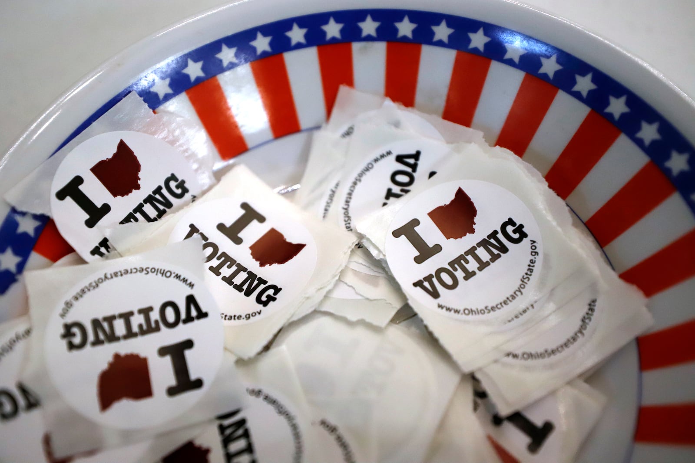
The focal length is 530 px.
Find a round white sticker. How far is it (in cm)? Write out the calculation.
Position in the image: (134, 343)
Endpoints: (51, 378), (217, 310)
Apparent size = sqrt((217 - 51)**2 + (378 - 310)**2) = 179 px
Real size ~ 5.0 cm
Depth = focal length * real size / apparent size = 530 * 5.0 / 179 = 14.8 cm
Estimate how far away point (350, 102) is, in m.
0.184
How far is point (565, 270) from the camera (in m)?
0.153
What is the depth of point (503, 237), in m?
0.160
